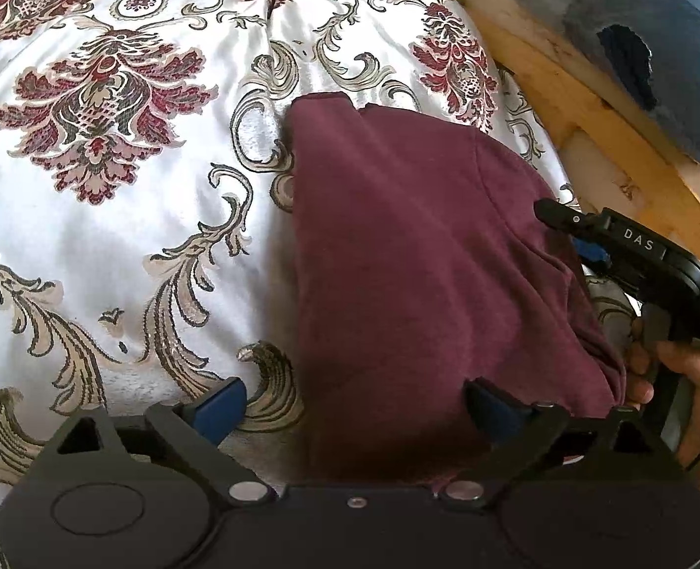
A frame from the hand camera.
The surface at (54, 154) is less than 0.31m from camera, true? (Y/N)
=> Y
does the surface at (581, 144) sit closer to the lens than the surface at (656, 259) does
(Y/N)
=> N
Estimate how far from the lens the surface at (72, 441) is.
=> I'd estimate 0.07m.
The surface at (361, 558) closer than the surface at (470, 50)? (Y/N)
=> Y
